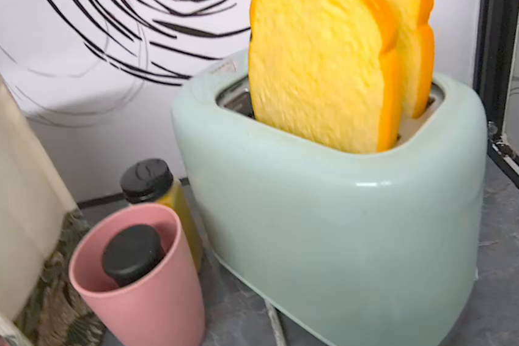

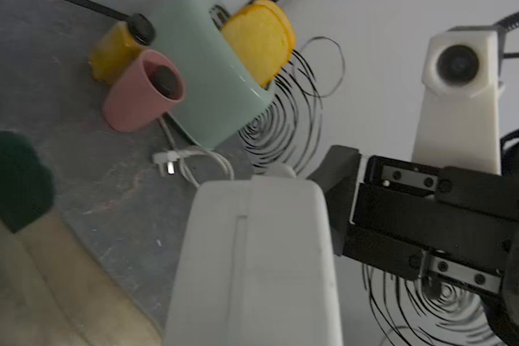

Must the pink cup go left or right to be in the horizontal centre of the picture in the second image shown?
Right.
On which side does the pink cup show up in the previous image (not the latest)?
Left.
